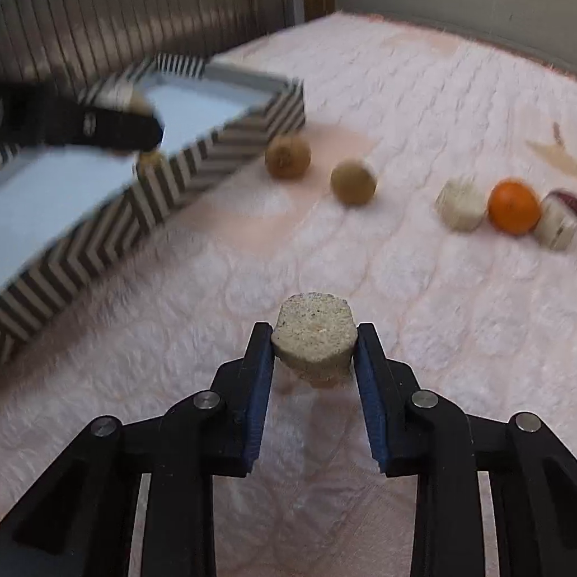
Q: Is the beige chunk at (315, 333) too wide for the fingers, given they open to 6 cm?
A: no
Q: In comparison with the small orange at (514, 206), is the beige chunk positioned left or right in the photo?
A: left
Q: In the image, going from the small orange at (514, 206) to the beige chunk, is the direction up or down?
A: down
